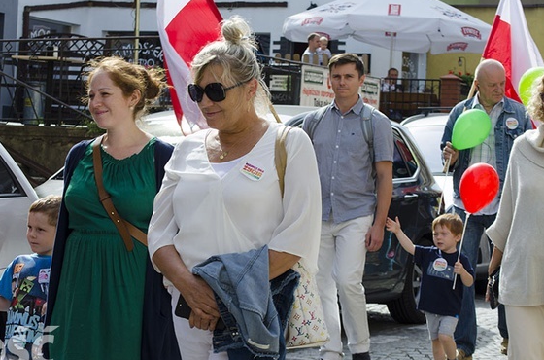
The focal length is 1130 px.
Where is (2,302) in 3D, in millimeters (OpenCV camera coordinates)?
(-1304, 590, 5449)

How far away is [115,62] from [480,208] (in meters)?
3.74

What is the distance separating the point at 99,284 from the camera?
15.4 ft

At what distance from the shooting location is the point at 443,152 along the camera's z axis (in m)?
8.58

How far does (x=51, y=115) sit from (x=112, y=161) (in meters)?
11.6

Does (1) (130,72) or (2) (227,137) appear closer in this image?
(2) (227,137)

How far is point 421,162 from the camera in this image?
33.5 ft

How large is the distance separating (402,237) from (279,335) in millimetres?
3910

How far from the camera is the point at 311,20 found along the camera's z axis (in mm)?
20050

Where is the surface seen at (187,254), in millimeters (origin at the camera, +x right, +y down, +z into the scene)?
(-305, 267, 4044)

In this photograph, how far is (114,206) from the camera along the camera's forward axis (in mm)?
4757

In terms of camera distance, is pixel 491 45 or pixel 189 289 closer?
pixel 189 289

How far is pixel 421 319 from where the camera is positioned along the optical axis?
10.4 meters

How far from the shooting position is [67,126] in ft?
49.7

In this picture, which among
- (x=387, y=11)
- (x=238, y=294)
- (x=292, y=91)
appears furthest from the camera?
(x=387, y=11)

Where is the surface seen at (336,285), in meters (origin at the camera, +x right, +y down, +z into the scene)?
(0.46, 0.75, 8.01)

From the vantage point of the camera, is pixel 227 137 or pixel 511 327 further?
pixel 511 327

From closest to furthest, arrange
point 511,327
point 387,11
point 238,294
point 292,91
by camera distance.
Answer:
point 238,294
point 511,327
point 292,91
point 387,11

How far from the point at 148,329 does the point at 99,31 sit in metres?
28.0

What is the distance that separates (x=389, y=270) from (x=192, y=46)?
8.74ft

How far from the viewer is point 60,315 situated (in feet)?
15.7

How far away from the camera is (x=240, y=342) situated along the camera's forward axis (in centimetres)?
387

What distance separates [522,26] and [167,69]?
386 centimetres
